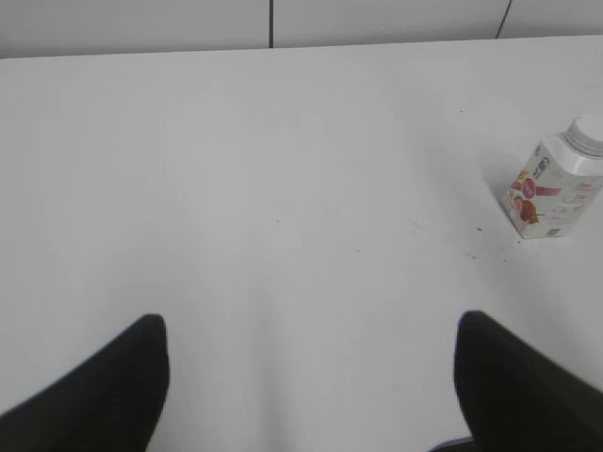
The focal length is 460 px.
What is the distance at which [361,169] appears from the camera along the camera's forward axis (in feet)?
1.643

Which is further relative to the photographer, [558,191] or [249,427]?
[558,191]

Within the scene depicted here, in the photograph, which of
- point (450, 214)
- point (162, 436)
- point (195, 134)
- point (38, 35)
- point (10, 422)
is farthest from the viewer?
point (38, 35)

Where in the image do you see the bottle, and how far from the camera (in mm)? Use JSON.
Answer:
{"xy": [551, 192], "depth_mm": 388}

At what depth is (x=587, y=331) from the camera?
1.229ft

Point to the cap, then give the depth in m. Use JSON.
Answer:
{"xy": [585, 135], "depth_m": 0.358}

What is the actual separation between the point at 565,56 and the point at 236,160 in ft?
1.724

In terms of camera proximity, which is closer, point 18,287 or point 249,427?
point 249,427

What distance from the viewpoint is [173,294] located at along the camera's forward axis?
15.09 inches

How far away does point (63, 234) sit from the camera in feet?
1.387

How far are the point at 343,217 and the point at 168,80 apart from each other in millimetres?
317

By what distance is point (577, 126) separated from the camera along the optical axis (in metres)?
0.366

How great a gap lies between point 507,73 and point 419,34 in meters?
0.153

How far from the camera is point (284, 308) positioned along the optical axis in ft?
1.242

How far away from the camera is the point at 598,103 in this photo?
608 mm

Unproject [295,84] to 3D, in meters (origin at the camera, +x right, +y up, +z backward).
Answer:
(-0.008, 0.166, -0.611)

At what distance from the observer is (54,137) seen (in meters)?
0.515

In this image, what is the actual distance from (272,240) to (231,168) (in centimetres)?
11.0

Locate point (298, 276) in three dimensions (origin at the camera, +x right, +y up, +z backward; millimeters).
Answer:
(-3, -57, -401)
